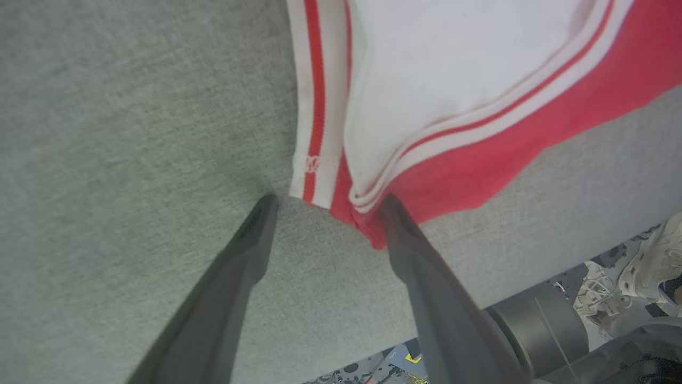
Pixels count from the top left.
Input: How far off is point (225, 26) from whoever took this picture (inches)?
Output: 3 in
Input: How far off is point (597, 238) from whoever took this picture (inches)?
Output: 6 in
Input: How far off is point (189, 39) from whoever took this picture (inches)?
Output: 3 in
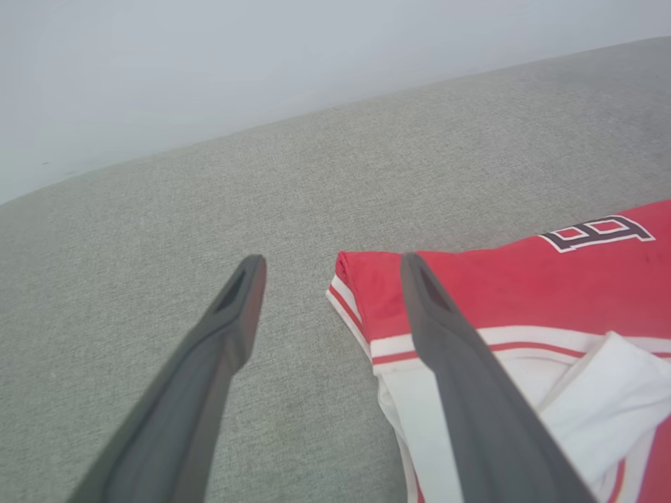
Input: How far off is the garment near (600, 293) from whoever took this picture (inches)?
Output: 8 in
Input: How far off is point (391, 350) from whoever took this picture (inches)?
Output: 7 in
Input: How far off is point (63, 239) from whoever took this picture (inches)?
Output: 13 in
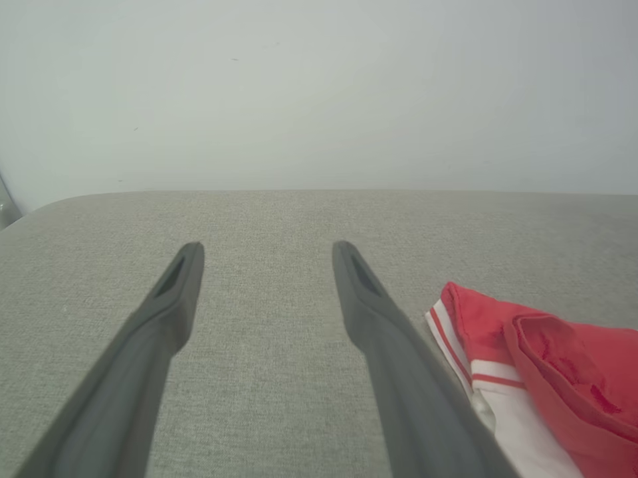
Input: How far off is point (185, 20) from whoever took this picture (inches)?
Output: 20 in
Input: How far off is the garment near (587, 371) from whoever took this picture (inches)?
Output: 7 in
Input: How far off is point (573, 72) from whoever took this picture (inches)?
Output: 23 in
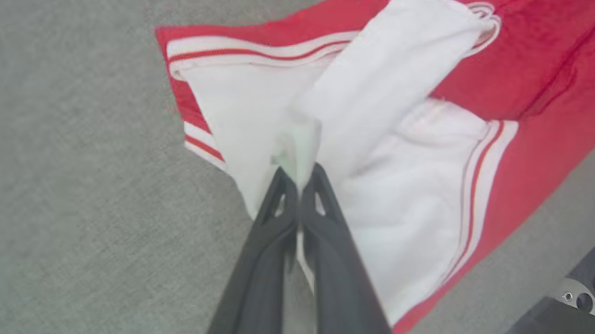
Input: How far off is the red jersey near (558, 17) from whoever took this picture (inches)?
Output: 9 in
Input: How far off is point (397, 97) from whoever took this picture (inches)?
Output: 8 in
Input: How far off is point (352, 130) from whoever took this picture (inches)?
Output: 7 in
